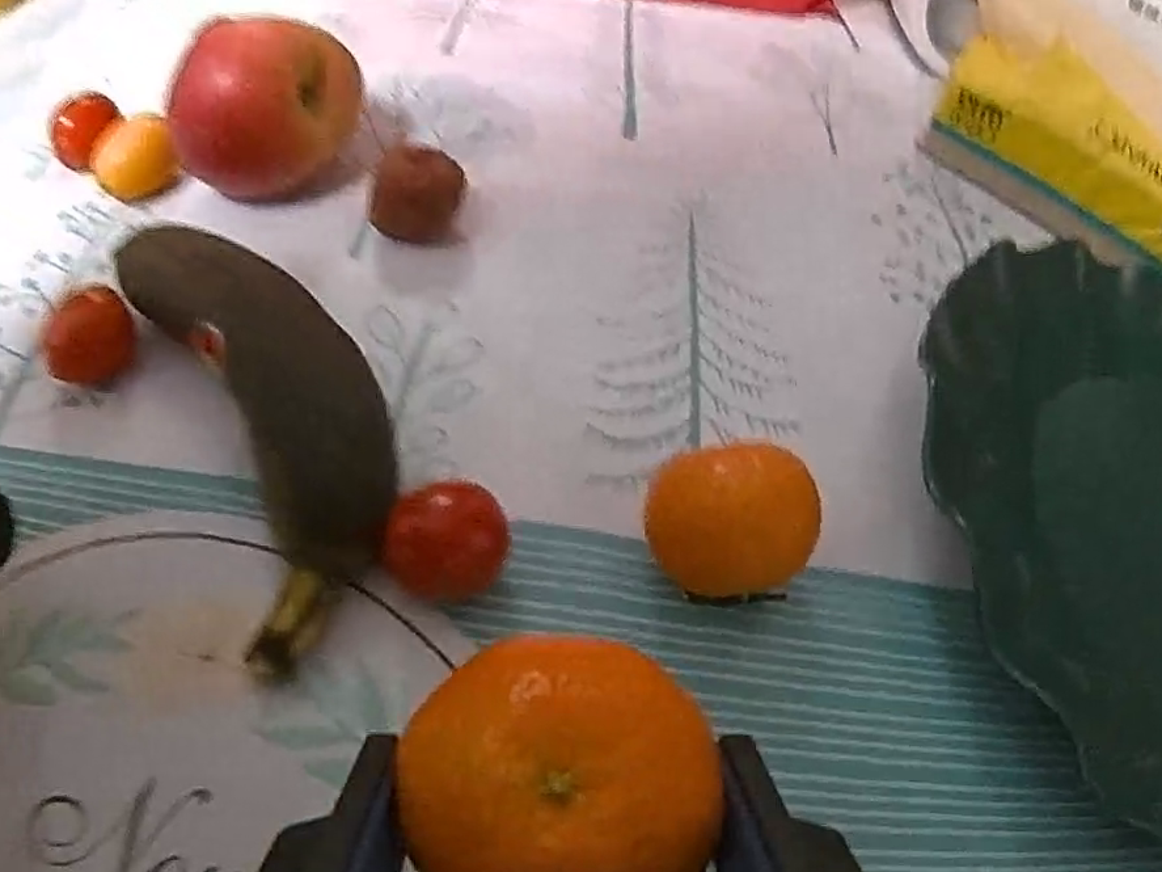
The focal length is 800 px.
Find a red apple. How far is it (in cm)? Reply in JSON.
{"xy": [266, 96], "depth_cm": 21.3}
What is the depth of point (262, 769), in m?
0.163
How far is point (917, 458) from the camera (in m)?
0.221
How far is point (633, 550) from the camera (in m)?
0.198
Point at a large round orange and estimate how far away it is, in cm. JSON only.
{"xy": [557, 782], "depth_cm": 9.4}
